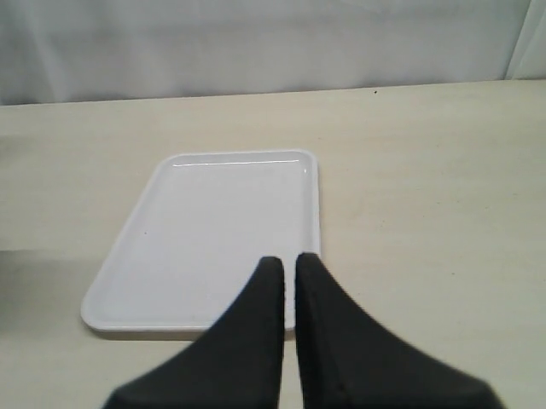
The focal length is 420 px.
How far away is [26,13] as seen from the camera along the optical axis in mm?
682

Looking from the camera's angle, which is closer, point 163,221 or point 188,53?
point 163,221

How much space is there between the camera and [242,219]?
44.8 centimetres

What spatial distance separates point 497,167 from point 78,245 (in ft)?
1.561

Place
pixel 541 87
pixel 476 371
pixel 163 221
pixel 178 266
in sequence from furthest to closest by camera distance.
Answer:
pixel 541 87 → pixel 163 221 → pixel 178 266 → pixel 476 371

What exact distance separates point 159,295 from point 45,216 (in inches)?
7.86

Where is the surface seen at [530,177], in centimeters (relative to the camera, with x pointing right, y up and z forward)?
(29.1, 1.2, 47.8)

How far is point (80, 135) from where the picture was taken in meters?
0.645

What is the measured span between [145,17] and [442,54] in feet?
1.586

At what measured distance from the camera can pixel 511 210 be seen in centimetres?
43.4

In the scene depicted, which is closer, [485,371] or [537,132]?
[485,371]

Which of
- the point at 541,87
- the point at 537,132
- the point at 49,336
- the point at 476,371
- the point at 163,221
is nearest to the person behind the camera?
the point at 476,371

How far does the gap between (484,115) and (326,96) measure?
0.788 feet

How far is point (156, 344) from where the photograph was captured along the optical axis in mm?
332

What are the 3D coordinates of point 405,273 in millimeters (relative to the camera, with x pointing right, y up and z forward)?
(118, -76, 373)

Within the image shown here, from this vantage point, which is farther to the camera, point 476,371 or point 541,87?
point 541,87

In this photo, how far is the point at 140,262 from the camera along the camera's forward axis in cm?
40.4

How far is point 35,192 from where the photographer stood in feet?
1.711

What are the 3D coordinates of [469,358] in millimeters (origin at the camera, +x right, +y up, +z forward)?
(142, -122, 305)

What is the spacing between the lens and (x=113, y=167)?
558 millimetres

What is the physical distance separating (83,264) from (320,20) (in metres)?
0.499

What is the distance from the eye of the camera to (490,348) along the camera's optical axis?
310 mm

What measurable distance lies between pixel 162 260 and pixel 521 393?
306mm
